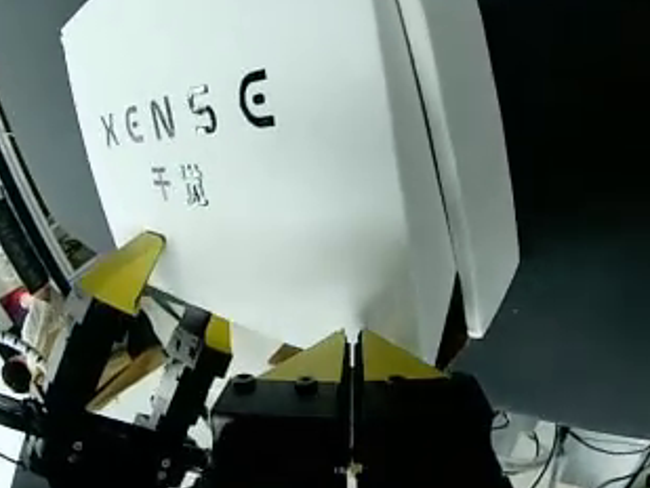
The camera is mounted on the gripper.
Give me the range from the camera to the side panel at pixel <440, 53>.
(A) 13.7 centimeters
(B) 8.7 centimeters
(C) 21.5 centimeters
B
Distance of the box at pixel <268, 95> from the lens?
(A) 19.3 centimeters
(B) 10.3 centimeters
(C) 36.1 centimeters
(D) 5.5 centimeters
B
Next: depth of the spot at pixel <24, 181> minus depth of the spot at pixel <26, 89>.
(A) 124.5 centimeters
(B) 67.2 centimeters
B
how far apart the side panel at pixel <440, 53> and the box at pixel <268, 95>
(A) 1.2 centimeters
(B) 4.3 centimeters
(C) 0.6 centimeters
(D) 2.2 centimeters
B
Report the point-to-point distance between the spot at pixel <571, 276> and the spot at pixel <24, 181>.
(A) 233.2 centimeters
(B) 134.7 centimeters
B
